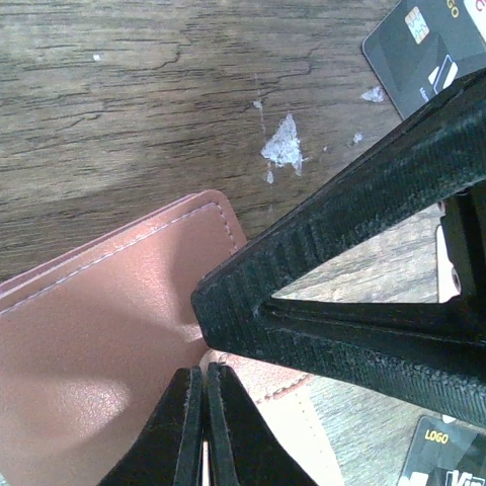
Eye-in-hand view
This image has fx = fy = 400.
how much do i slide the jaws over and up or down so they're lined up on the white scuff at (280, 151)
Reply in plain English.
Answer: About 24 mm to the right and 46 mm up.
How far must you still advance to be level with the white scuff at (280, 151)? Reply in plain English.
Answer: 54 mm in the pointing direction.
